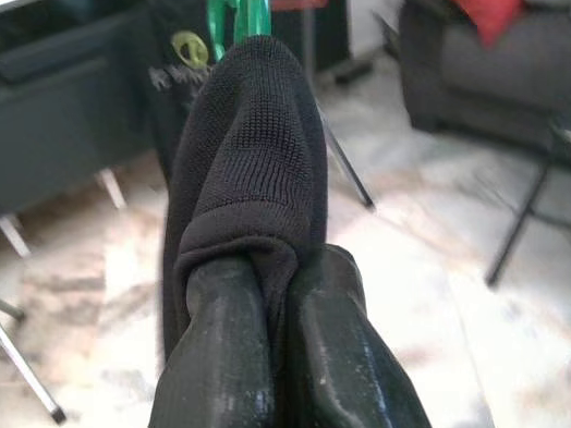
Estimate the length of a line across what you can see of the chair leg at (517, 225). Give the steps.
Physical size: about 28.6 cm
Edges: (488, 285), (548, 163)
Size in the image = sqrt((548 - 488)^2 + (285 - 163)^2) = 136 px
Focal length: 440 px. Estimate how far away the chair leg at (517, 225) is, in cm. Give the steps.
Distance = focal length * physical size / size in the image = 440 * 28.6 / 136 = 92.5 cm
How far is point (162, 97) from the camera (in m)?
1.015
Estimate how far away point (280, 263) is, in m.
0.080
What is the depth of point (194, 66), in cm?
93.9
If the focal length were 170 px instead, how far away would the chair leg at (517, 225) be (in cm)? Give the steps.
Distance = focal length * physical size / size in the image = 170 * 28.6 / 136 = 35.8 cm
